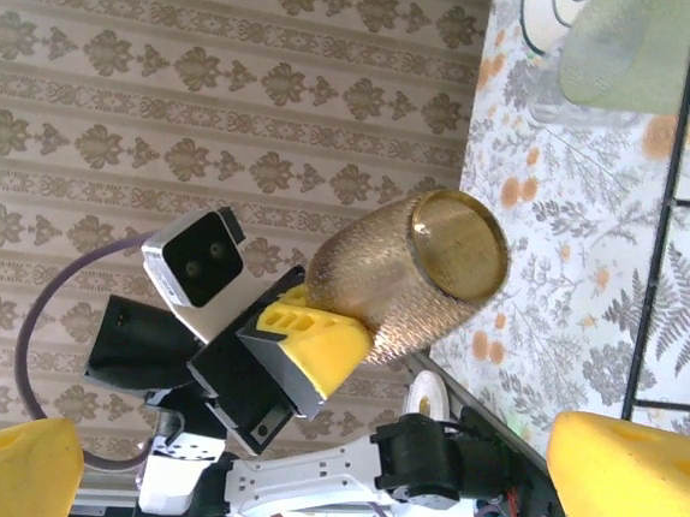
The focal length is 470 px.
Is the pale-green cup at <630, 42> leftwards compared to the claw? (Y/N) N.
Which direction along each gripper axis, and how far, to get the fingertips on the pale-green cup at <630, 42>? 19.8 cm right, 7.1 cm up, 24.3 cm forward.
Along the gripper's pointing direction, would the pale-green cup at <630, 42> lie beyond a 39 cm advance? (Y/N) N.
